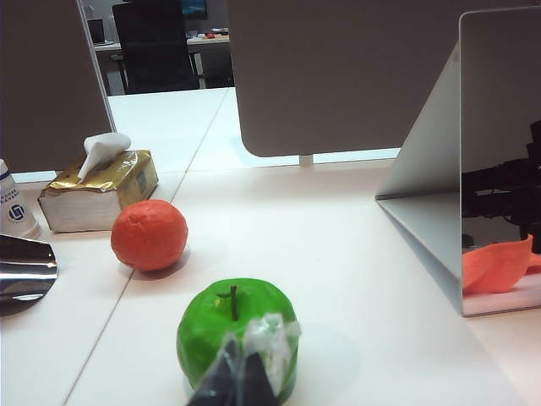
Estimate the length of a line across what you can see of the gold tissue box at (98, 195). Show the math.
Actual size ≈ 15.8 cm
Endpoints: (42, 211), (158, 179)
Apparent size = √((158 - 42)² + (211 - 179)²) = 120 px
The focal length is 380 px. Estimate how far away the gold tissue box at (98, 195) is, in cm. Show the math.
Distance from the camera = focal length × actual size / apparent size = 380 × 15.8 / 120 = 50.0 cm
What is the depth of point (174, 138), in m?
0.815
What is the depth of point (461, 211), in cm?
29.5
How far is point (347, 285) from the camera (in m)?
0.361
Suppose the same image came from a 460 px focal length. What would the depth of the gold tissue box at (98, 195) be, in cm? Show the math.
Distance from the camera = focal length × actual size / apparent size = 460 × 15.8 / 120 = 60.6 cm
